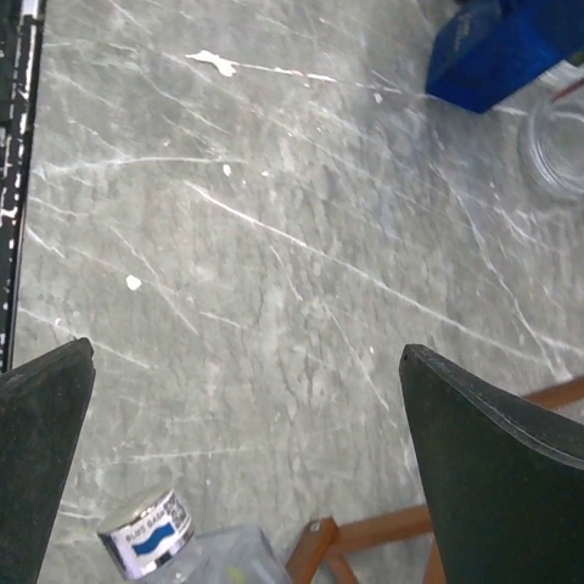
(1) How far am I from the silver cap, measured at the fingertips? A rough figure will do.
Solution: 97 mm
